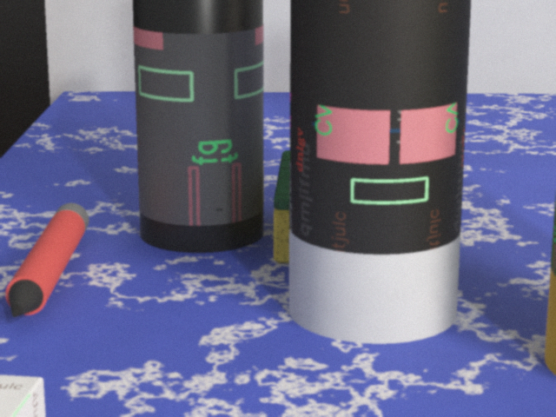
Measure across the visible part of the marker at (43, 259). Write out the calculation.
Real span ≈ 1.8 cm
Endpoints: (30, 252), (63, 270)
Apparent span = √((63 - 30)² + (270 - 252)²) = 38 px
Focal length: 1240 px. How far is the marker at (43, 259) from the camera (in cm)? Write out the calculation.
Depth = focal length × real span / apparent span = 1240 × 1.8 / 38 = 58.7 cm
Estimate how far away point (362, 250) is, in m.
0.517
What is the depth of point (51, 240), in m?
0.604
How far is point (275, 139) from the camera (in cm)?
87.9
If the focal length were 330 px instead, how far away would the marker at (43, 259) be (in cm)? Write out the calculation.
Depth = focal length × real span / apparent span = 330 × 1.8 / 38 = 15.6 cm
